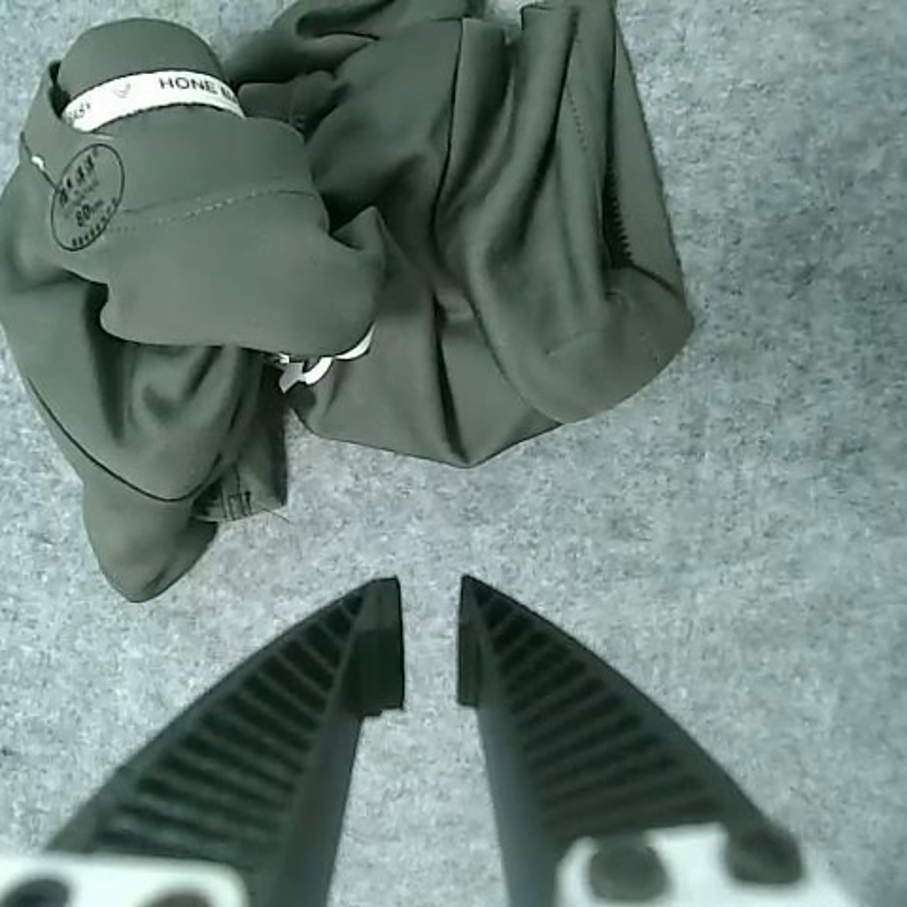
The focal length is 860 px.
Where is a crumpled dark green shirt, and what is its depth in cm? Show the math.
Position in the image: (418, 265)
Edge pixels: (13, 357), (639, 101)
Span in pixels = sqrt((639 - 13)^2 + (357 - 101)^2) = 676 px
Physical span: about 15.7 cm
Distance = focal length * physical span / span in pixels = 860 * 15.7 / 676 = 20.0 cm
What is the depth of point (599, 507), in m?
0.219
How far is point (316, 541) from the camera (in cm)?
23.1
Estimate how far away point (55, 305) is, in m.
0.195
